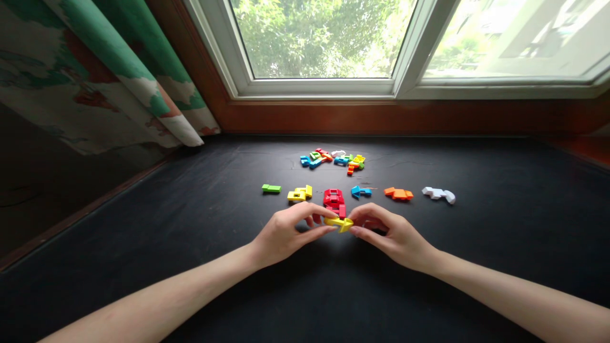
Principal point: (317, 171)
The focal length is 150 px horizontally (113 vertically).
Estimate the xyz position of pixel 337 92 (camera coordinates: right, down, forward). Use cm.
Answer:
(6.7, -34.9, 49.5)

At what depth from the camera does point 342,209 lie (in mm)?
272

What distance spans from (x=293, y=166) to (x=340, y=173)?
0.129m

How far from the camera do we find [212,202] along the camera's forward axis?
305 mm

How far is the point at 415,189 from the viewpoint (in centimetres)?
32.9

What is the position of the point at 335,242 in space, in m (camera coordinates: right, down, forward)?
(0.030, 0.153, 0.241)

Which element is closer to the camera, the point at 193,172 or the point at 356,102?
the point at 193,172

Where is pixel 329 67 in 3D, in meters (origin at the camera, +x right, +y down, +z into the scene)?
(0.288, -3.126, 3.376)

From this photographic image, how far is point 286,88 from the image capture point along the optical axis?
0.496 meters

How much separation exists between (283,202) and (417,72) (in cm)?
56.0

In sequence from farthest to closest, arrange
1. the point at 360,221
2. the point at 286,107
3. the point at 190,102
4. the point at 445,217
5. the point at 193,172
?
the point at 286,107, the point at 190,102, the point at 193,172, the point at 445,217, the point at 360,221

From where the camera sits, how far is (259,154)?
0.458 metres

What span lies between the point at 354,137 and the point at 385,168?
9.34 inches

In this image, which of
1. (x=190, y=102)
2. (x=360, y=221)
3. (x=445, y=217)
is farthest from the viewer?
(x=190, y=102)

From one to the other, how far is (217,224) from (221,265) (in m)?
0.107

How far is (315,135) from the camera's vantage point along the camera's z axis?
1.944ft

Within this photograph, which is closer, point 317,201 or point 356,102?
point 317,201

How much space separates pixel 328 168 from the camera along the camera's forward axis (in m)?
0.401

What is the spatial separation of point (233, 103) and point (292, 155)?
0.324 m

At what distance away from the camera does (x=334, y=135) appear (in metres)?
0.588

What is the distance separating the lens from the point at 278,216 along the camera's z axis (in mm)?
194

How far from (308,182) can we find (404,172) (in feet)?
0.802
